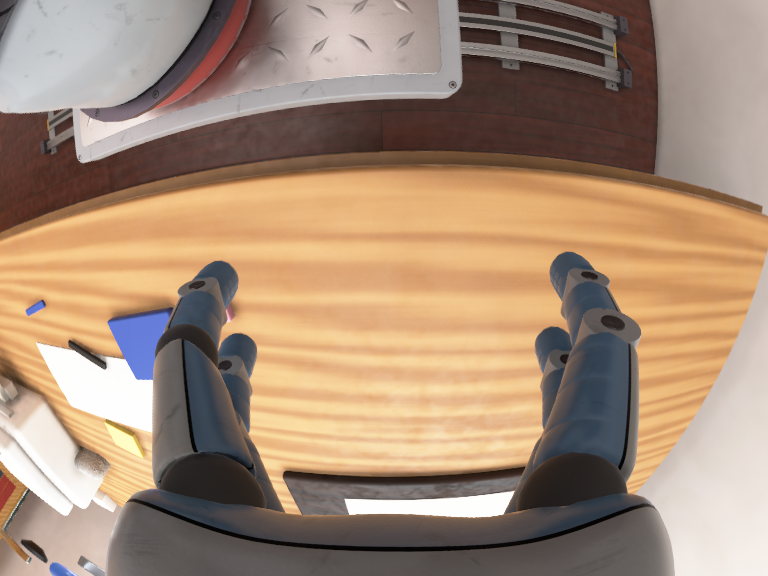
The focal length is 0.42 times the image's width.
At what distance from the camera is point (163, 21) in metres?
0.10

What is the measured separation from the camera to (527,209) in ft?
1.08

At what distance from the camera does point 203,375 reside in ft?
0.20

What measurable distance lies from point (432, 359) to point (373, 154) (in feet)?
0.88

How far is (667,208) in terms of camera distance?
1.021ft

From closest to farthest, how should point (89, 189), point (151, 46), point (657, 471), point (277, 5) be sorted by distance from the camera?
1. point (151, 46)
2. point (277, 5)
3. point (657, 471)
4. point (89, 189)

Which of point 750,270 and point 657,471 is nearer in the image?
point 750,270

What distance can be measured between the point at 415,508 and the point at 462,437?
230 mm

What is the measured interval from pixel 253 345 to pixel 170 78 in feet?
0.57

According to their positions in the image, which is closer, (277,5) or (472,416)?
(277,5)

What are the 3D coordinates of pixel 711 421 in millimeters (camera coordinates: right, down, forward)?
(1096, 447, 620)

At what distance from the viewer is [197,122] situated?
0.630 ft

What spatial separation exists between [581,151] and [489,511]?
114.8 cm

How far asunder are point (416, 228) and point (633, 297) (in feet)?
1.09

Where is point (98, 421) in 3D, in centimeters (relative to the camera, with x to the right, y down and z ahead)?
(-75.4, 35.3, 57.1)

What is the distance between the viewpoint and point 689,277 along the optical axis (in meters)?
0.35

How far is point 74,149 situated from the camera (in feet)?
3.06

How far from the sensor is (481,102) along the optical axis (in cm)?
89.9

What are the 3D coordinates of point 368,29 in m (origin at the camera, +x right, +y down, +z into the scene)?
(-0.010, -0.168, 0.164)

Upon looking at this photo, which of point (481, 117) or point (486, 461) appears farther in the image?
point (481, 117)

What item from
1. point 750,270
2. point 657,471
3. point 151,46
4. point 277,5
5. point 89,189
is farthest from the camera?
point 89,189

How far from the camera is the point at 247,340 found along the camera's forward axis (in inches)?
5.53

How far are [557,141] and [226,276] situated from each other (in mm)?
1163
